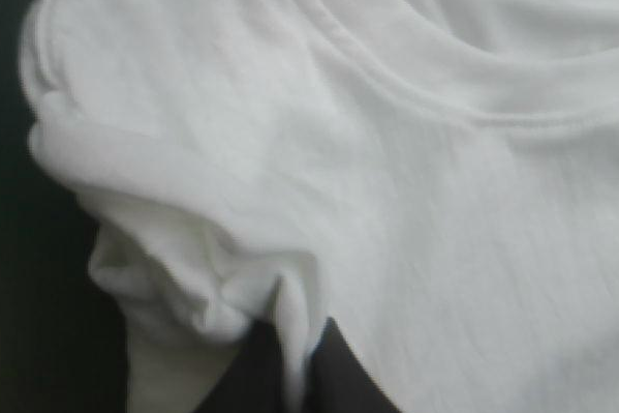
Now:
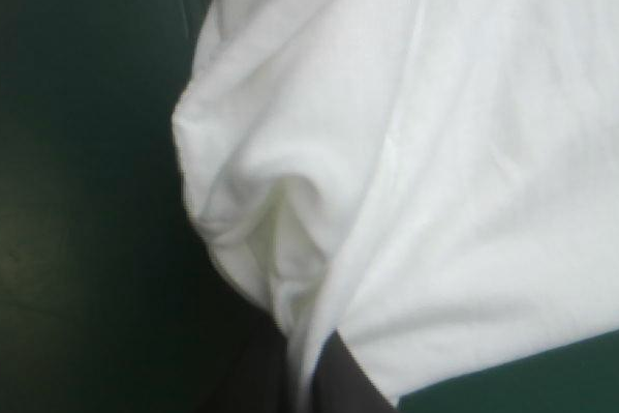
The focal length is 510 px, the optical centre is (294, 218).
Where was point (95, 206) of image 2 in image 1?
out of view
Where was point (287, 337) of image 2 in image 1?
on the gripper
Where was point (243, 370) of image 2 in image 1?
on the gripper
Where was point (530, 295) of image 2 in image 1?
out of view
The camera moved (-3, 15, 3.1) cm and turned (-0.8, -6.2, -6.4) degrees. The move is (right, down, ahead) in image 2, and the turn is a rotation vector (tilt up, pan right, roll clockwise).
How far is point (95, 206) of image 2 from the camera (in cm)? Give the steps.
In image 1: out of view, so can't triangulate
Depth ~ 14.4 cm
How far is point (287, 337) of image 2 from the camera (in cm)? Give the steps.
In image 1: it moves with the camera, so can't triangulate
Depth ~ 10.2 cm
